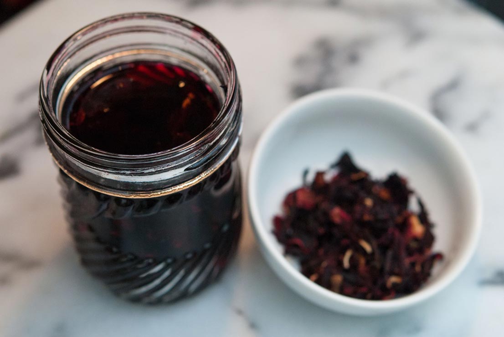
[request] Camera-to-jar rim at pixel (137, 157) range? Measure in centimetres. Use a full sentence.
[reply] The distance between the lens and the jar rim at pixel (137, 157) is 26.4 cm.
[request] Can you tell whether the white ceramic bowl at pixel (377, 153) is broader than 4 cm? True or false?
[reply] true
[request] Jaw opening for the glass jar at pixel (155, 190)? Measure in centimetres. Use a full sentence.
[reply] The width across the glass jar at pixel (155, 190) works out to 6.4 cm.
